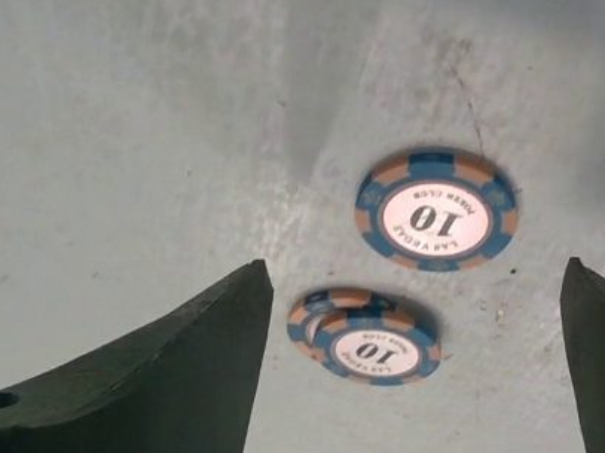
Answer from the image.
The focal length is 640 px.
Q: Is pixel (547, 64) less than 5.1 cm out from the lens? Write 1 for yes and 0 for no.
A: 0
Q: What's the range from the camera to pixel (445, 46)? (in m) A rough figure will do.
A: 0.12
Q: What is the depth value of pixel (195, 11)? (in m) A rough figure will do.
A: 0.13
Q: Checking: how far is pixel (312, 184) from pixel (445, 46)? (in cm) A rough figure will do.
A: 5
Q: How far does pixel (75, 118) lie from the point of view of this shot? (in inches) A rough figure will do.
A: 6
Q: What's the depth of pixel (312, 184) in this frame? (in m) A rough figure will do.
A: 0.16
